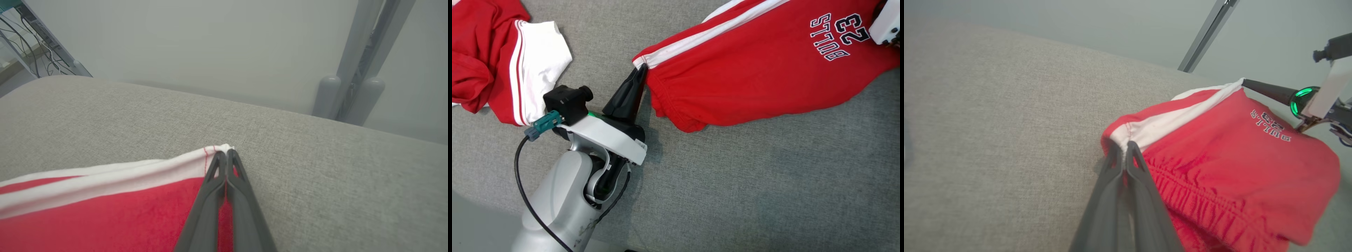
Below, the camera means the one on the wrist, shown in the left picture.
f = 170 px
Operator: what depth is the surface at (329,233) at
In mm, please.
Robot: It's roughly 81 millimetres from the lens.
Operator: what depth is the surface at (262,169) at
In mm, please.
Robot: It's roughly 108 millimetres from the lens.
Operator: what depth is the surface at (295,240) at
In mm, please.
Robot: It's roughly 83 millimetres from the lens.
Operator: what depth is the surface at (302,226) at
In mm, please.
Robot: It's roughly 85 millimetres from the lens.
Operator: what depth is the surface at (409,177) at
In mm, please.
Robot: It's roughly 99 millimetres from the lens.
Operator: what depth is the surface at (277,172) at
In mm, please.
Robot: It's roughly 106 millimetres from the lens.
